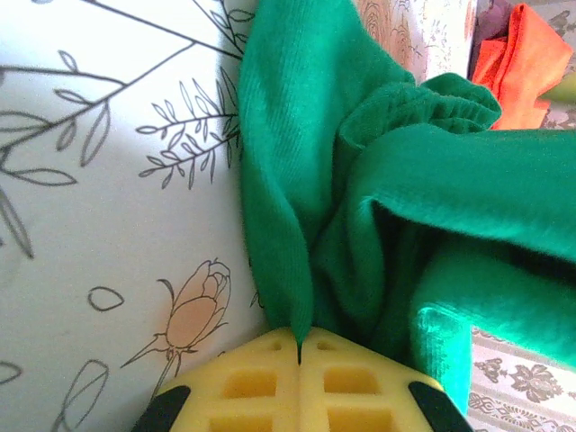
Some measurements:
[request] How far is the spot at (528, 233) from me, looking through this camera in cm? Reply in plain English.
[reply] 5.0 centimetres from the camera.
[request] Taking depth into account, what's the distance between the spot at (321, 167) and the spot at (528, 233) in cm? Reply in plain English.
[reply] 4.5 centimetres
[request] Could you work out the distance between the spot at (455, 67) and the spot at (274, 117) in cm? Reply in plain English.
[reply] The distance is about 31.9 centimetres.
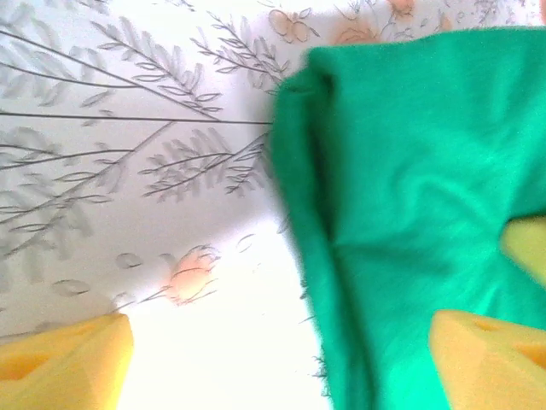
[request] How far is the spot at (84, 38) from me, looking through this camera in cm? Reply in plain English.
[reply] 8.9 centimetres from the camera.
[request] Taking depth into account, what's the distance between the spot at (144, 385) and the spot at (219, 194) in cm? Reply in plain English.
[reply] 6.3 centimetres
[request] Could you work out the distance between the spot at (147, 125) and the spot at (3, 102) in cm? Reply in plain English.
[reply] The distance is about 3.3 centimetres.
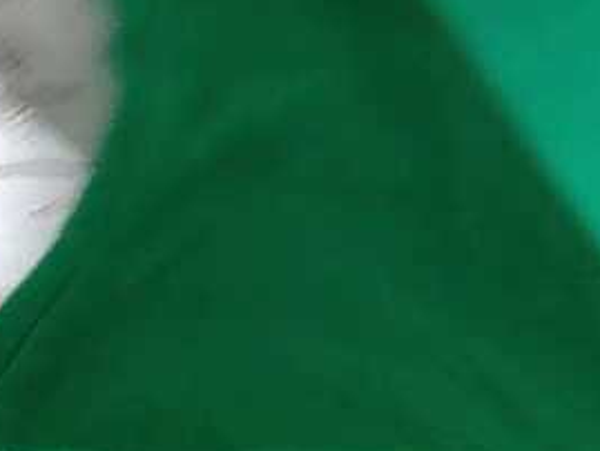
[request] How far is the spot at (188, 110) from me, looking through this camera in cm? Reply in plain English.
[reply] 19.0 centimetres from the camera.
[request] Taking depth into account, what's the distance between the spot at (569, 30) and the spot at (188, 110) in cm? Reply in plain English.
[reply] 10.1 centimetres
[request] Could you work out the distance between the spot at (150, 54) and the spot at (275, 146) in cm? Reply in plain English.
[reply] The distance is about 3.4 centimetres.
